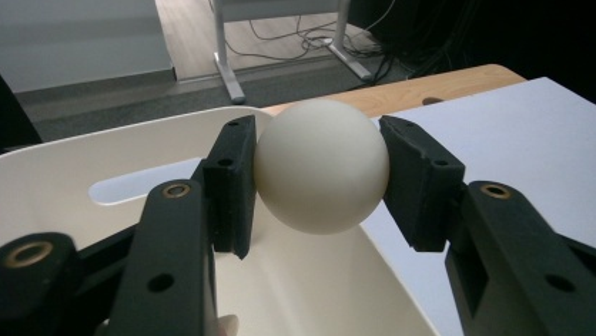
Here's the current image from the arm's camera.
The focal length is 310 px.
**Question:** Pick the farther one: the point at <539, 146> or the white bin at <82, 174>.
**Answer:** The point at <539, 146>

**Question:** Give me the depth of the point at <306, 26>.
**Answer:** About 2392 millimetres

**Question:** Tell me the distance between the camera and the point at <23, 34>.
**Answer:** About 1347 millimetres

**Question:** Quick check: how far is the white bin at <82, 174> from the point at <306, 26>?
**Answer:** About 2468 millimetres

